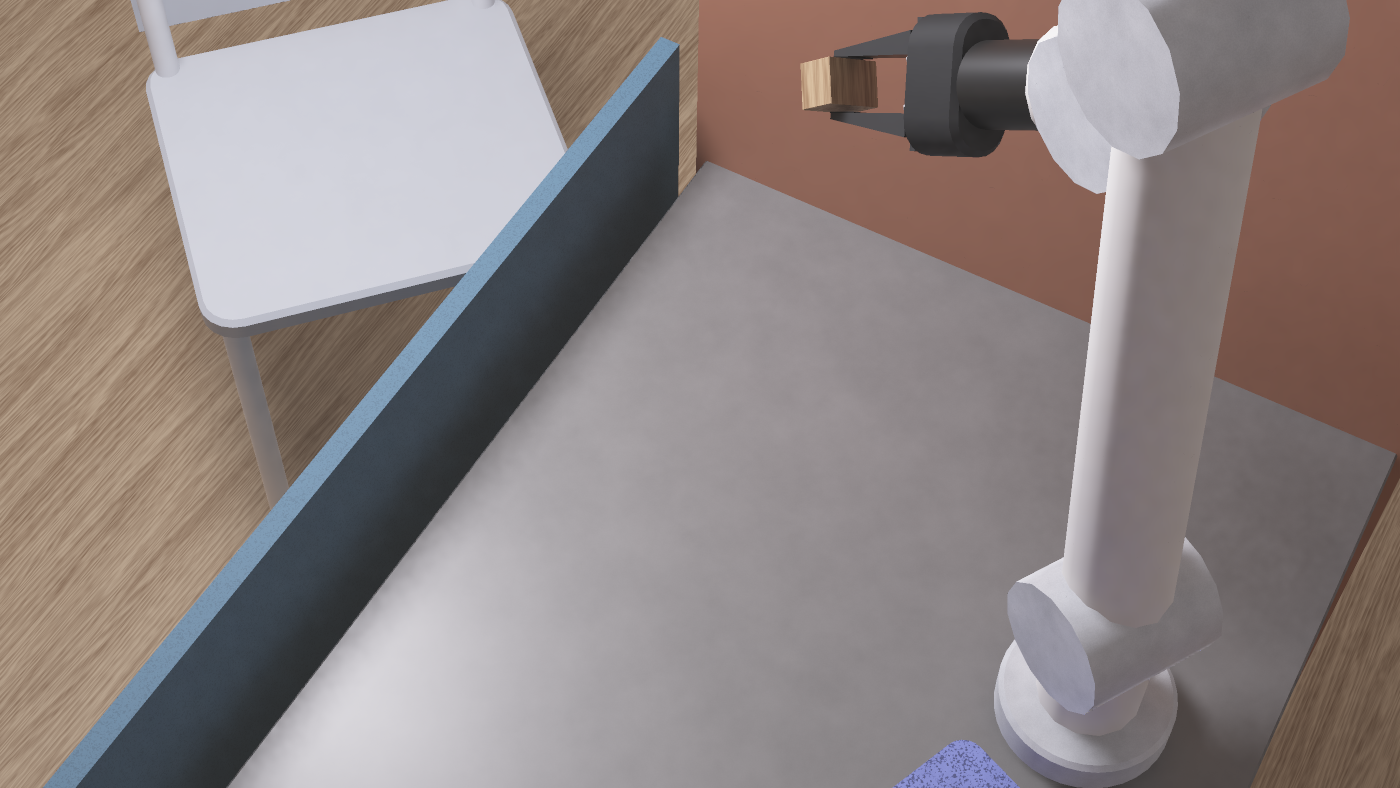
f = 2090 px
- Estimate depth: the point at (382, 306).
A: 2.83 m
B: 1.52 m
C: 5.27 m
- A
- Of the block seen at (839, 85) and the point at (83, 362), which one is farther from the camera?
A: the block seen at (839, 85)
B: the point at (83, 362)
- B
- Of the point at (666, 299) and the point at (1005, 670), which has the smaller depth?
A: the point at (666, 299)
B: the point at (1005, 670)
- B
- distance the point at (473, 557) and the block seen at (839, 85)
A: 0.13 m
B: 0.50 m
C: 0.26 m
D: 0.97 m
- B
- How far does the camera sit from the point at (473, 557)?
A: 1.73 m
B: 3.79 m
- A
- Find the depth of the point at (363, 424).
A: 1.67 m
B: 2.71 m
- A
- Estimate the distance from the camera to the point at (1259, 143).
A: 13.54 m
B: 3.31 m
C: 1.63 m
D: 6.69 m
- C
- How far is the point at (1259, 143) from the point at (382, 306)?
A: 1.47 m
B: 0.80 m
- A
